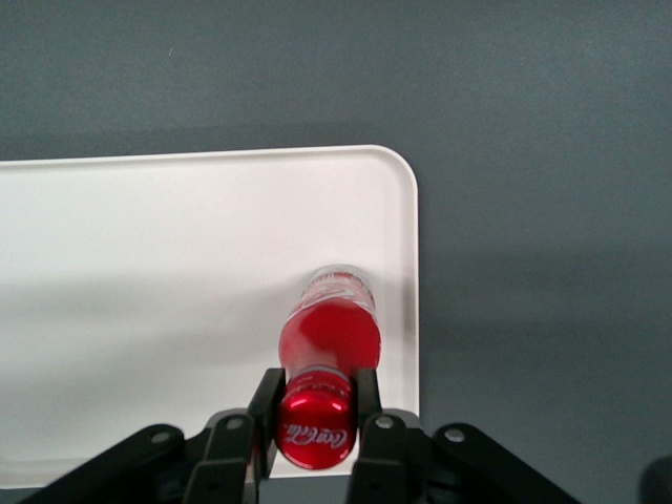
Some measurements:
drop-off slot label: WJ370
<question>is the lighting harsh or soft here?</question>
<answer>fairly soft, with faint shadows</answer>
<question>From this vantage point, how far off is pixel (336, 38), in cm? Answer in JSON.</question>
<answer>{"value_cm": 28.6}</answer>
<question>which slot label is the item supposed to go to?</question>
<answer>It should go to slot WJ370.</answer>
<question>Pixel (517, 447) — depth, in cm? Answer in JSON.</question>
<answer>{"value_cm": 35.0}</answer>
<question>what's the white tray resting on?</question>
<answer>a dark grey surface</answer>
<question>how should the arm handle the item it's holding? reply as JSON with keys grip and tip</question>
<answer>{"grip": "firm but not crushing", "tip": "keep hold of it until it's supported, since a round body can roll"}</answer>
